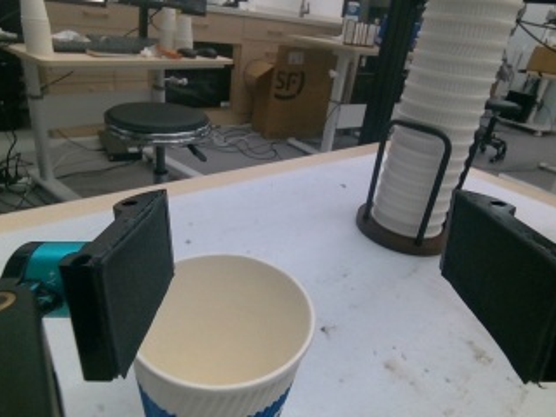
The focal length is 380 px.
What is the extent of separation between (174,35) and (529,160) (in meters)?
3.072

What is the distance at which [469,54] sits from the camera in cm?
32.0

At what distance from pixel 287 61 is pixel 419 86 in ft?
7.861

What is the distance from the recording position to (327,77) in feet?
8.954

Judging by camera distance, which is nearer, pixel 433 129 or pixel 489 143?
pixel 433 129

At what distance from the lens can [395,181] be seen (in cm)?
38.8

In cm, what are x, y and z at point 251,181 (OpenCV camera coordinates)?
(-3.6, -3.6, 50.9)

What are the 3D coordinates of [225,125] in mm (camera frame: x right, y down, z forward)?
(-417, -649, 2966)

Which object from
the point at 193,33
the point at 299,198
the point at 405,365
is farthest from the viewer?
the point at 193,33

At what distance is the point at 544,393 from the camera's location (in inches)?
10.04

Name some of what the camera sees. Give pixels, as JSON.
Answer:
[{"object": "cup", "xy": [223, 346]}]

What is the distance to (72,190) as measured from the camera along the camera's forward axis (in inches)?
62.48

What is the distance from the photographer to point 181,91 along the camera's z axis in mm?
2683

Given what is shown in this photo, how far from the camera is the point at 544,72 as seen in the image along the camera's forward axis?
2.349 meters

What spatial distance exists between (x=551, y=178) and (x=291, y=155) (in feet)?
6.601

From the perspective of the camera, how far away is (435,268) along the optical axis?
0.376 metres

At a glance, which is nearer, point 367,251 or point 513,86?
point 367,251

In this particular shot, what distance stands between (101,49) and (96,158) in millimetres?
868
